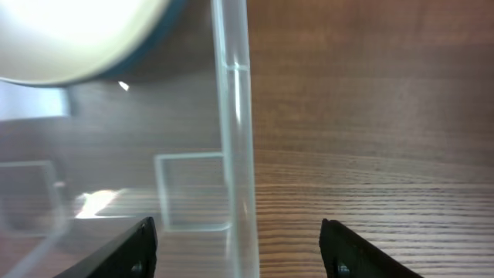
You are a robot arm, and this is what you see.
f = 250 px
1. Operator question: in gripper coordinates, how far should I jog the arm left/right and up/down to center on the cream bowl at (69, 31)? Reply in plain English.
The gripper should go 5.2 inches left and 2.6 inches up.
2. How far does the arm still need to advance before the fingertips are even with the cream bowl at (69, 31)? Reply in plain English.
Approximately 5.2 inches.
